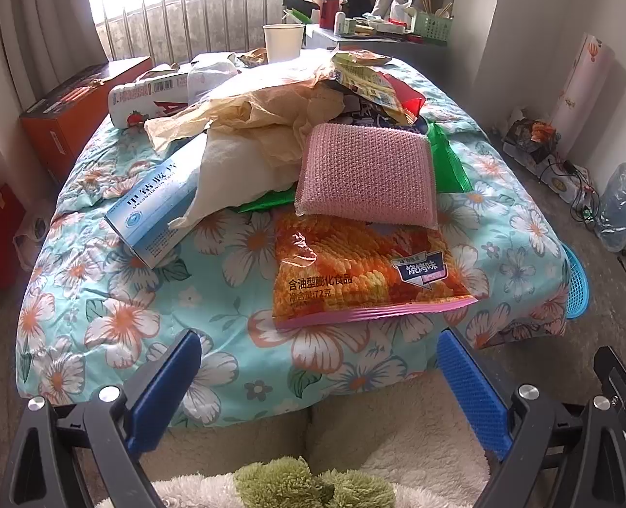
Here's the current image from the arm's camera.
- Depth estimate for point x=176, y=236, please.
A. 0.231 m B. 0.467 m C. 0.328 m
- A
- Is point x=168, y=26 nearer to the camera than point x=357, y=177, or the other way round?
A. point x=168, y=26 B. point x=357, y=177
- B
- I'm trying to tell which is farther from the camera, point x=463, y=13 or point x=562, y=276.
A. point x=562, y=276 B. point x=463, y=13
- B
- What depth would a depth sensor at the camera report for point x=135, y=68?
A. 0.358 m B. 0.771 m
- B
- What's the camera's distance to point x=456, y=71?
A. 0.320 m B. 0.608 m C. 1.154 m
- C
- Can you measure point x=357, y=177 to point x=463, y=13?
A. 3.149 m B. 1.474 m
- B
